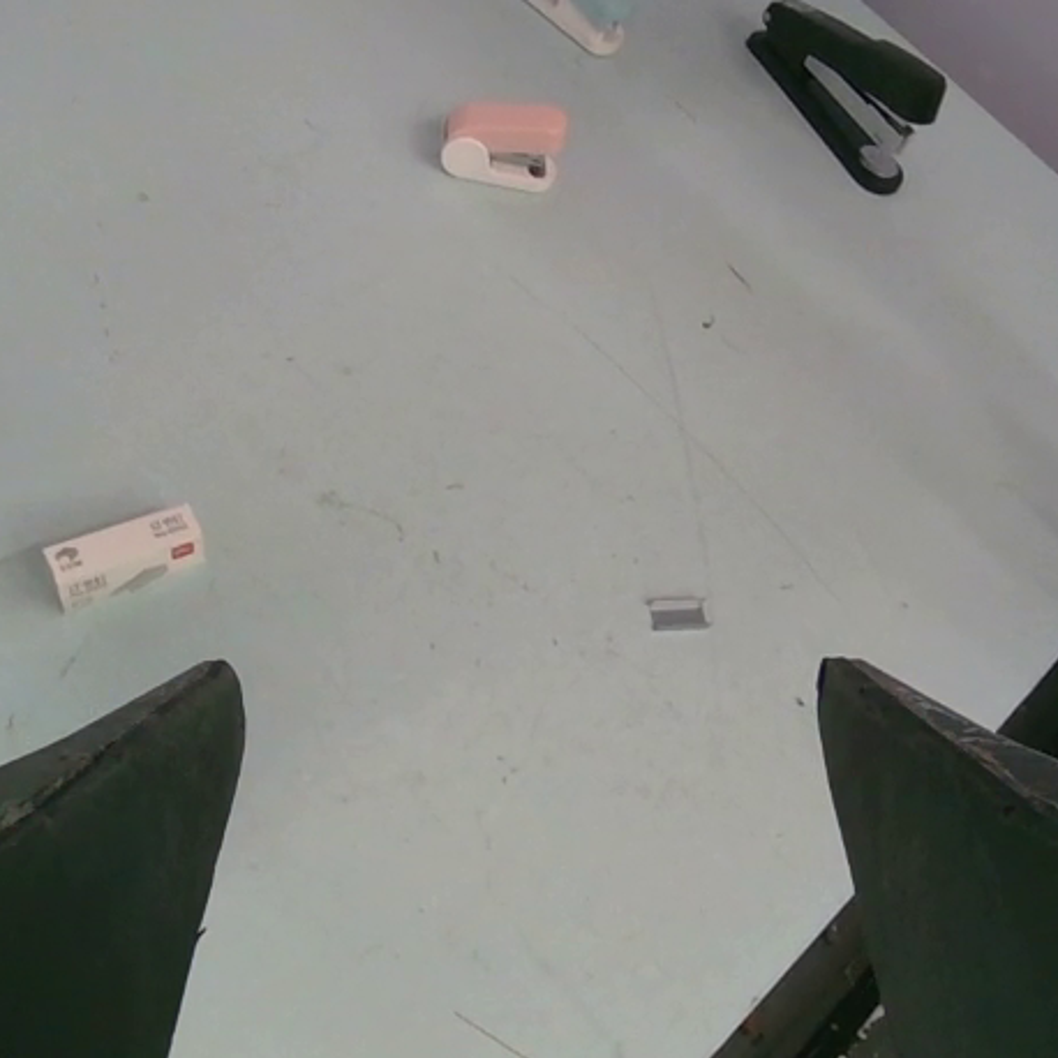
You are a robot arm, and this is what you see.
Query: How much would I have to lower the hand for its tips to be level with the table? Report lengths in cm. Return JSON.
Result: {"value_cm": 24.0}
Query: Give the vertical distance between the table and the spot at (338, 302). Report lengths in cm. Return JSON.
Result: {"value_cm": 0.0}
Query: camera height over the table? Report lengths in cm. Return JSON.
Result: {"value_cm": 37.5}
